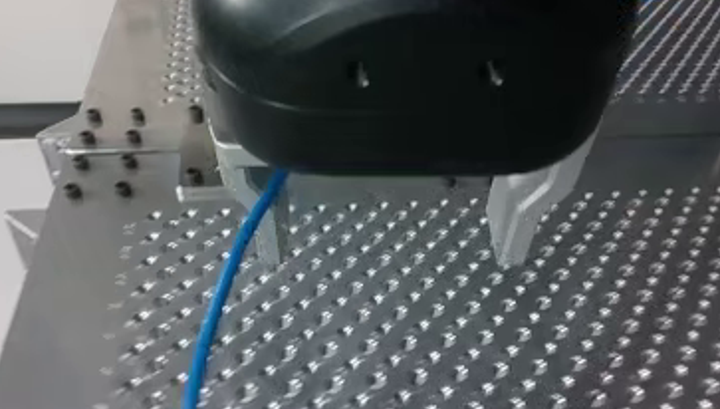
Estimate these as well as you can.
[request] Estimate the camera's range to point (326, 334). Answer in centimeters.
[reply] 29.8 centimeters
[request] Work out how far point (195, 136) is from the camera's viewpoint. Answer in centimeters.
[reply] 41.9 centimeters
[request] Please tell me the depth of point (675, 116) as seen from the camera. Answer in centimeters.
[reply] 50.5 centimeters
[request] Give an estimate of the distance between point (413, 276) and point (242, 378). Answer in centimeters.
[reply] 11.0 centimeters
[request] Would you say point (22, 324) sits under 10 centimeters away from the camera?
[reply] no
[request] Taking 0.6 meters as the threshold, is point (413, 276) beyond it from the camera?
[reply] no
